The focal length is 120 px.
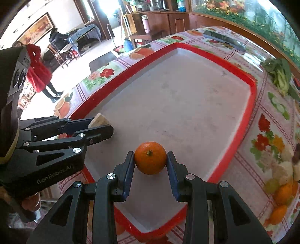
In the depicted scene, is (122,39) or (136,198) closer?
(136,198)

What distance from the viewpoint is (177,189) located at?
0.07 meters

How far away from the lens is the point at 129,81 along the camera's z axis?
0.20 meters

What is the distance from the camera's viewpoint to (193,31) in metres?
0.30

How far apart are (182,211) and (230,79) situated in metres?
0.24

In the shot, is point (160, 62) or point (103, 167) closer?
point (103, 167)

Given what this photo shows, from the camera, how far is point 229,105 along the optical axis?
15.0 cm

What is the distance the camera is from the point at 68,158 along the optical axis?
0.221 feet

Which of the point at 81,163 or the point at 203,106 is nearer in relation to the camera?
the point at 81,163

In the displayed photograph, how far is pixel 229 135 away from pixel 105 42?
362.8 cm

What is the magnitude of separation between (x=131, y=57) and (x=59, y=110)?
0.730 feet

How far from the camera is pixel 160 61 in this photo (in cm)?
22.3

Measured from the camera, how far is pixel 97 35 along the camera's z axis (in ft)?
8.51

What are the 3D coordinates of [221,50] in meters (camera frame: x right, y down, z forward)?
(0.211, -0.220, 0.235)

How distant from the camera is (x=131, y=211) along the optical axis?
0.11 meters

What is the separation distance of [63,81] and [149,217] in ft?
9.26

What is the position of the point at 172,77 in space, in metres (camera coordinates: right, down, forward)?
(0.043, -0.087, 0.196)
